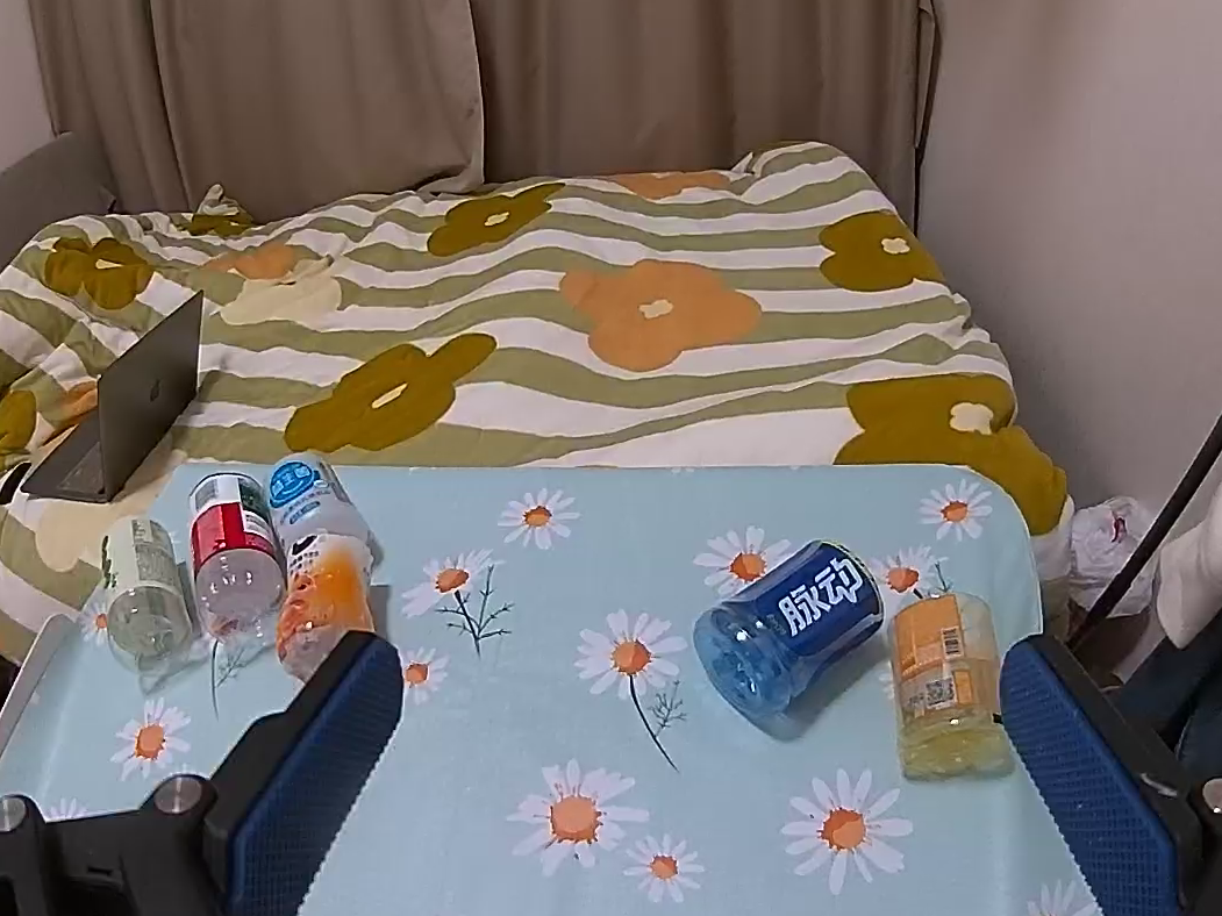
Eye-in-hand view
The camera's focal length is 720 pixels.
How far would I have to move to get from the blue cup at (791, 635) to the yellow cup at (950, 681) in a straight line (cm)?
About 8.2 centimetres

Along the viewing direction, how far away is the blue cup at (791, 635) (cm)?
About 34.2 centimetres

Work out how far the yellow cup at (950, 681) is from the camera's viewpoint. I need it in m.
About 0.315 metres

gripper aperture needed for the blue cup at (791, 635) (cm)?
About 5.9 centimetres

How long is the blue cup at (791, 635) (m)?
About 0.102 metres

